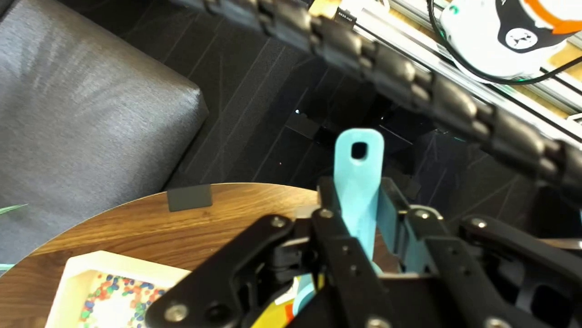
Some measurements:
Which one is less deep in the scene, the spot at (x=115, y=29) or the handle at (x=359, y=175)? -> handle at (x=359, y=175)
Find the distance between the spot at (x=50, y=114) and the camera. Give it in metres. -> 1.01
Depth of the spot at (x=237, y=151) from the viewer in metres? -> 1.44
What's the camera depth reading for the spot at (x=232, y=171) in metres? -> 1.42
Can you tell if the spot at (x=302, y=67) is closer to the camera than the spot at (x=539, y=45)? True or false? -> false
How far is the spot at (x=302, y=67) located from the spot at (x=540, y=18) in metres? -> 1.16
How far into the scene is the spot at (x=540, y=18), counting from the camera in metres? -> 0.41
